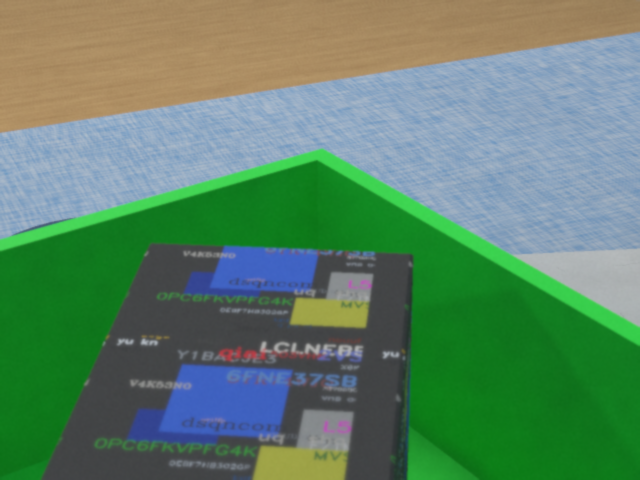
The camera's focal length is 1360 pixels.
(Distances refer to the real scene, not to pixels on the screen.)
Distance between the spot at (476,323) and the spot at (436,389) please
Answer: The segment joining the spot at (476,323) and the spot at (436,389) has a length of 0.034 m.
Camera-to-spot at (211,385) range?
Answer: In this image, the depth of the spot at (211,385) is roughly 0.273 m.
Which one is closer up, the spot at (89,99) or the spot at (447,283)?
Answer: Weighing the spot at (89,99) against the spot at (447,283) for camera distance, the nearer is the spot at (447,283).
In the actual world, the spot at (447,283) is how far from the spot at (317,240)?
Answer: From the spot at (447,283) to the spot at (317,240) it is 0.065 m.
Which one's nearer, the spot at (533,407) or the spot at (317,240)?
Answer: Between the spot at (533,407) and the spot at (317,240), the one that comes first in depth is the spot at (533,407).
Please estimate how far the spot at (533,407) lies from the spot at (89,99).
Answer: distance from the spot at (533,407) to the spot at (89,99) is roughly 2.054 m
